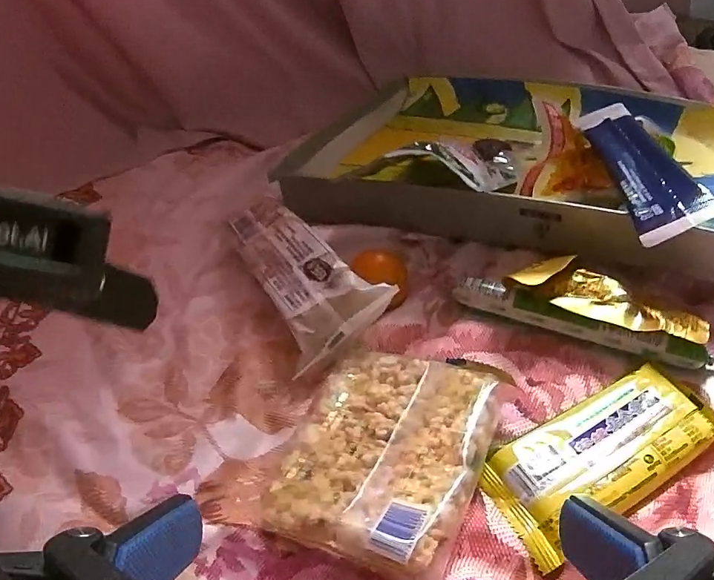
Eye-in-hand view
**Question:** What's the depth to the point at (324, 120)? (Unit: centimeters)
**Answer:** approx. 55.4 centimeters

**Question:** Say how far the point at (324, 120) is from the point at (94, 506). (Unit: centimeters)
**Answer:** approx. 44.2 centimeters

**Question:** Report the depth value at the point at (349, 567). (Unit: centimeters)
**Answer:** approx. 18.4 centimeters

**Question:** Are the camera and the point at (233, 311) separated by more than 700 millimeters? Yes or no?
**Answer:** no

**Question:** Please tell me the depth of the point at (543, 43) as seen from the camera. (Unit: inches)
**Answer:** approx. 21.9 inches

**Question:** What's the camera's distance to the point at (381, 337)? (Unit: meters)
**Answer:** approx. 0.277 meters

